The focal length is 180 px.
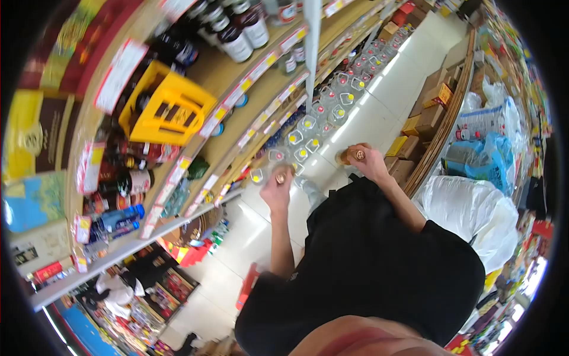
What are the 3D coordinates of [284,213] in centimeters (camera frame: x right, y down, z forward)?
(1.4, 10.5, 54.5)

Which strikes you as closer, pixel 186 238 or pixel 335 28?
pixel 335 28

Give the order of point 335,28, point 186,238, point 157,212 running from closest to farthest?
point 157,212
point 335,28
point 186,238

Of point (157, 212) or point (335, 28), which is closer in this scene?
point (157, 212)

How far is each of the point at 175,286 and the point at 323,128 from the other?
222.2 centimetres

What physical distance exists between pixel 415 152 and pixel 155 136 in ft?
4.810

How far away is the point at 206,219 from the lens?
102.9 centimetres

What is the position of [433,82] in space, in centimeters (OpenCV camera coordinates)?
(142.8, -89.3, 104.4)

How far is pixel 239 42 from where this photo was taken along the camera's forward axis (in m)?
0.288

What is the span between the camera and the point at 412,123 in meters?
1.227

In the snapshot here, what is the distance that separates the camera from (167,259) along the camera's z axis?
69.41 inches

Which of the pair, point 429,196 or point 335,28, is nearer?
point 335,28

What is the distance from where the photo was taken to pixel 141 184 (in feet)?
1.250

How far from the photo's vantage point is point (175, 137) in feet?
1.157

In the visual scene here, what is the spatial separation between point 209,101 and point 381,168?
49.5cm

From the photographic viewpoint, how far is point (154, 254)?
171.7 cm

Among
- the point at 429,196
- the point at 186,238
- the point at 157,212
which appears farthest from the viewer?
the point at 186,238

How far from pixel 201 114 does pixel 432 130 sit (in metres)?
1.412

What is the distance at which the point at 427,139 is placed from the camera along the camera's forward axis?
0.969m

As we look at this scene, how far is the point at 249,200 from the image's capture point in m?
1.638

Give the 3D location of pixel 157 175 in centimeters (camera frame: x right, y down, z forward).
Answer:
(-34.7, -0.9, 43.3)

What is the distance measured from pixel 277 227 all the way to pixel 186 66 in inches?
20.79

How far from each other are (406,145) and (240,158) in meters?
1.250
